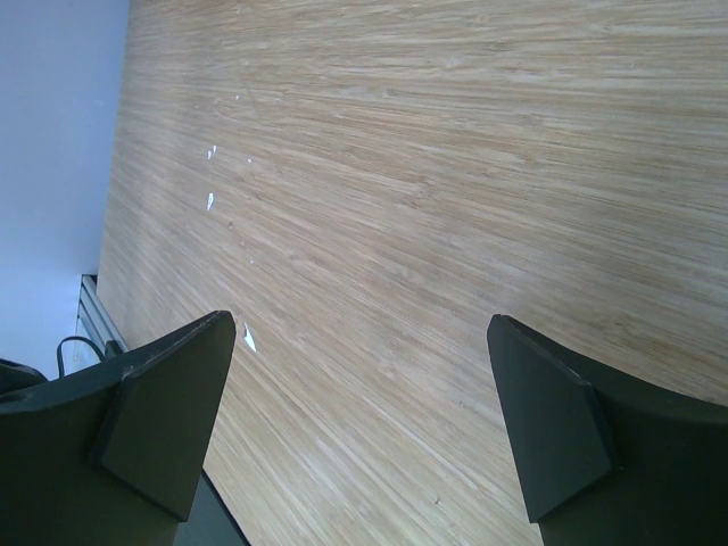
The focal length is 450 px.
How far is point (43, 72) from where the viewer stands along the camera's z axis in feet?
1.984

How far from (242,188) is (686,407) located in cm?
32.2

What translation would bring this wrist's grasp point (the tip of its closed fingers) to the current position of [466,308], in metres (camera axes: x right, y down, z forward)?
(0.047, -0.002, 0.045)

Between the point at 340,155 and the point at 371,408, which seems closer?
the point at 371,408

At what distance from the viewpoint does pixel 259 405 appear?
0.318m

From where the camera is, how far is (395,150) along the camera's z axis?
228 mm

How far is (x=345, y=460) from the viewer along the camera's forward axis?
25.0 cm

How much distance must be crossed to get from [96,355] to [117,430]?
0.677m

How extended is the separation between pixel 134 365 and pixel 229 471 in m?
0.295

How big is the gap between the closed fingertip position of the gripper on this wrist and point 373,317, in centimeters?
8.8

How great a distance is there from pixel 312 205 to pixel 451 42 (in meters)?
0.122

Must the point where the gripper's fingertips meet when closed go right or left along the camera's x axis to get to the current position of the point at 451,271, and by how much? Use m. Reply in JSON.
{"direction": "right", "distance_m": 0.041}

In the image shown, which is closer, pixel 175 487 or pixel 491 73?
pixel 175 487

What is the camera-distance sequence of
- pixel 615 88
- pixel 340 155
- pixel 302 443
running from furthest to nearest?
pixel 302 443, pixel 340 155, pixel 615 88

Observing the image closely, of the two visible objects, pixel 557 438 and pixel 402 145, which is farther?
pixel 402 145

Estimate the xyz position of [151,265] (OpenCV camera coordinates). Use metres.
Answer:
(-0.238, -0.008, 0.494)

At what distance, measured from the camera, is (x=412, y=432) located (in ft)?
0.706

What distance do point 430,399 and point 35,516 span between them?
0.536 ft

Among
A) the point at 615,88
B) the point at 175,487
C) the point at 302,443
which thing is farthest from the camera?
the point at 302,443

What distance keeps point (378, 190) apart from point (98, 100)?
0.615 meters

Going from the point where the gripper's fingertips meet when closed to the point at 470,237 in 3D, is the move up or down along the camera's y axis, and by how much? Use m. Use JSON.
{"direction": "up", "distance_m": 0.033}

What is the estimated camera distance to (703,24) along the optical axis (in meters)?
0.135

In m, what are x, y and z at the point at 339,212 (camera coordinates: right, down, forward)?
(-0.015, -0.035, 0.259)

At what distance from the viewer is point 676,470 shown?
0.198ft

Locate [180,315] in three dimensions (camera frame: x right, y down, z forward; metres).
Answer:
(-0.180, 0.042, 0.430)

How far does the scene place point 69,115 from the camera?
638 millimetres

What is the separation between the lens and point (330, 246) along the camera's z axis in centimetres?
26.4
